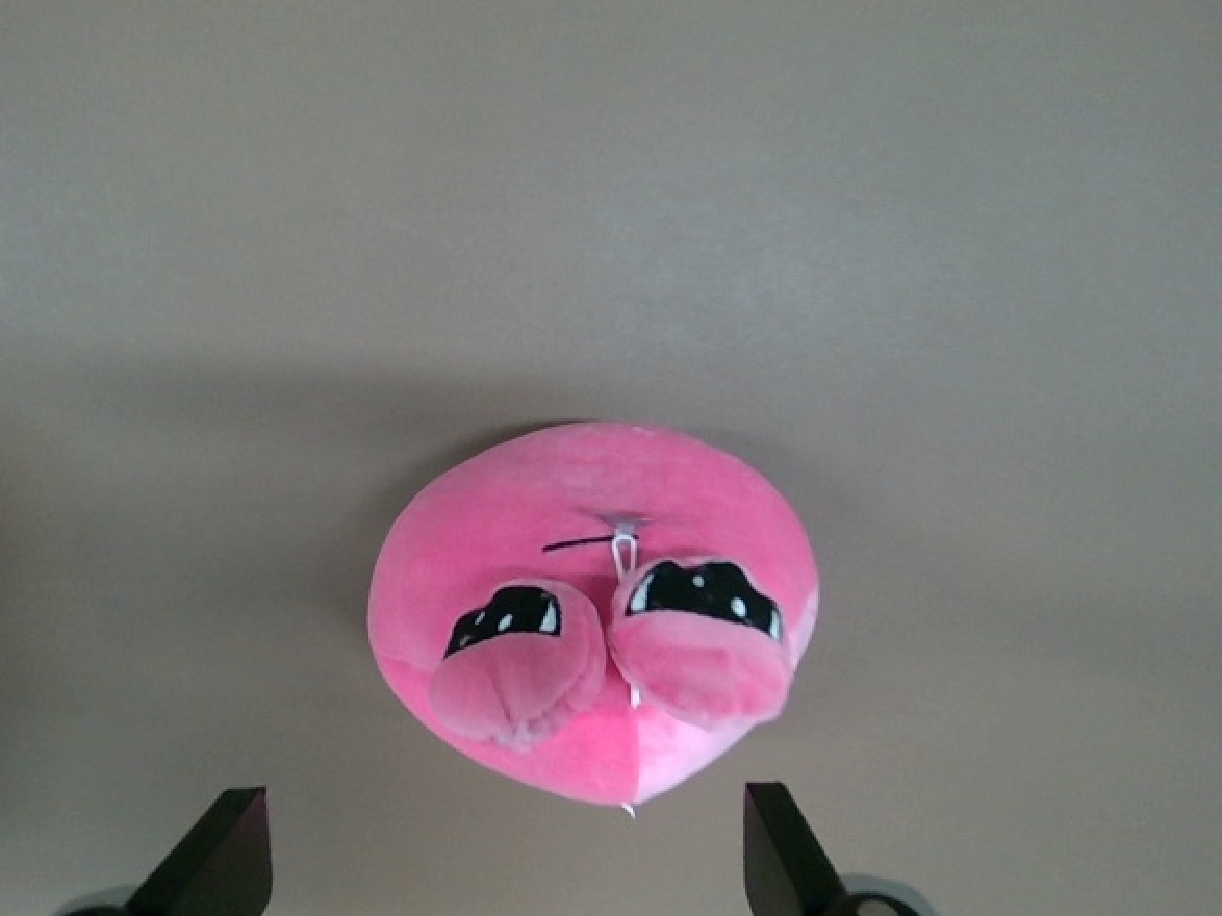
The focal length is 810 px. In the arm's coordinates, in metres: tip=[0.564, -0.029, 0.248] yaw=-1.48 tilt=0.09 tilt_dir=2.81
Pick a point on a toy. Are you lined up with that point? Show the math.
Toy: pixel (592, 604)
Going straight down, the gripper lands at: (527, 679)
Offset right in the image ≈ 0.018 m
Offset up in the image ≈ 0.011 m
Image right, in the arm's axes = (cos(yaw), sin(yaw)) = (cos(-1.48), sin(-1.48)) = (0.091, -0.996)
Image up, in the arm's axes = (-sin(yaw), cos(yaw)) = (0.996, 0.091)
Move = offset right × image right + offset up × image up = 0.018 × (0.091, -0.996) + 0.011 × (0.996, 0.091) = (0.013, -0.017) m
Goal = tip + move = (0.564, -0.029) + (0.013, -0.017) = (0.577, -0.046) m
Length of the move = √(0.013² + (-0.017)²) = 0.021 m
Lined up (within 0.02 m)? 0.021 ≥ 0.02, so no
